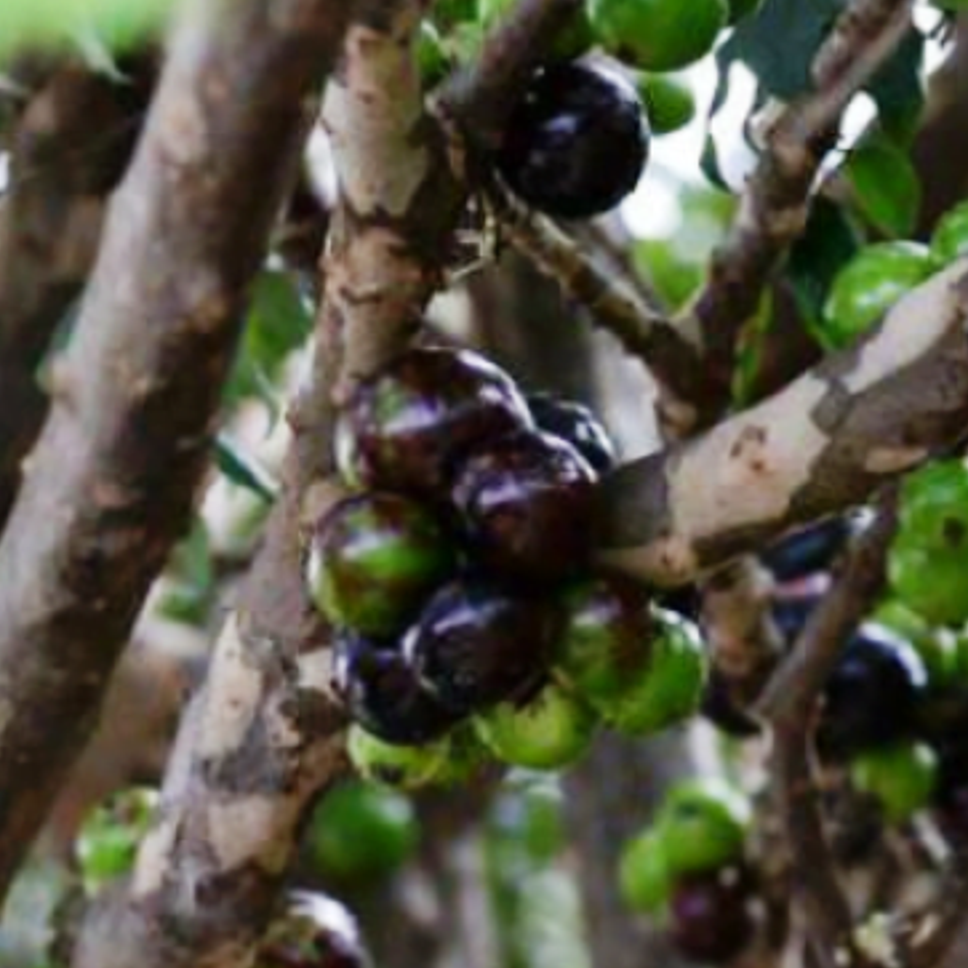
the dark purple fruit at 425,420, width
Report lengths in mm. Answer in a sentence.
The width of the dark purple fruit at 425,420 is 24 millimetres.
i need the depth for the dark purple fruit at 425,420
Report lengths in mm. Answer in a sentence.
Relative to the camera, the dark purple fruit at 425,420 sits at a depth of 613 millimetres.
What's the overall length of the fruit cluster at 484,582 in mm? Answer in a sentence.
At its longest, the fruit cluster at 484,582 measures roughly 56 millimetres.
